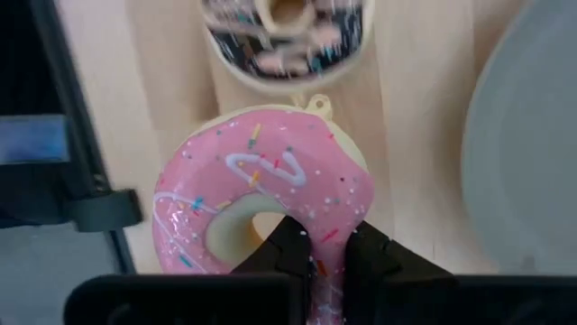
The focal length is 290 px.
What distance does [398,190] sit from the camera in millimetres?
164

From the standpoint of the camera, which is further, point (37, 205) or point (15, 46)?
point (37, 205)

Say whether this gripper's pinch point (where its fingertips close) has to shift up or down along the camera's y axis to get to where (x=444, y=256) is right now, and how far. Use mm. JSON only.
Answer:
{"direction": "down", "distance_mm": 35}

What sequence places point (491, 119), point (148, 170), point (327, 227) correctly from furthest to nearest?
point (148, 170)
point (491, 119)
point (327, 227)

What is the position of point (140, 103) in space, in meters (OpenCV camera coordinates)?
(-0.096, -0.038, 0.184)

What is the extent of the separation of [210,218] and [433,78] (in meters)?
0.129

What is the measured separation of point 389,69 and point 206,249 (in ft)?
0.409

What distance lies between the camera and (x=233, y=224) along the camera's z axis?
0.316 feet

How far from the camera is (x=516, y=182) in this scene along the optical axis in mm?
140

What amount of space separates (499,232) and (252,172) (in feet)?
0.429

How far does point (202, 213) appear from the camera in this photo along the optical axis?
9.3cm

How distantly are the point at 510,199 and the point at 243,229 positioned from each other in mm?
130

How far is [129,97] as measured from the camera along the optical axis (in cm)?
18.4

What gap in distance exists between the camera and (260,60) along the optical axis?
140 mm

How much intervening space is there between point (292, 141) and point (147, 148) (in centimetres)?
14.1

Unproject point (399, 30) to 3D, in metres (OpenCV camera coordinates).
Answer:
(0.055, -0.068, 0.147)

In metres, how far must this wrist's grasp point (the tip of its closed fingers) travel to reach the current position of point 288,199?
0.027

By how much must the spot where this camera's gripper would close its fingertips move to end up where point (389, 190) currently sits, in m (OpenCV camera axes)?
(0.045, -0.004, 0.055)

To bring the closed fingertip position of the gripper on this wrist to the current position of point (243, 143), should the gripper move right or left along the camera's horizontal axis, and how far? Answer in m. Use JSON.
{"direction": "left", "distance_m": 0.025}

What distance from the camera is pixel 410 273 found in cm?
5.6

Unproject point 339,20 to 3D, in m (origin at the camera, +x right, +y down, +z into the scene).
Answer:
(0.021, -0.063, 0.128)

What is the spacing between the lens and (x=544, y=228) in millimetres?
141

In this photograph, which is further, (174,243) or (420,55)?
(420,55)

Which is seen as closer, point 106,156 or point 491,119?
point 491,119

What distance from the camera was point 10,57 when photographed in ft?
0.645

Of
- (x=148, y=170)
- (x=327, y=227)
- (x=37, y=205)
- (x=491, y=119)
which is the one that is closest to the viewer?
(x=327, y=227)

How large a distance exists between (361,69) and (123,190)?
0.171 meters
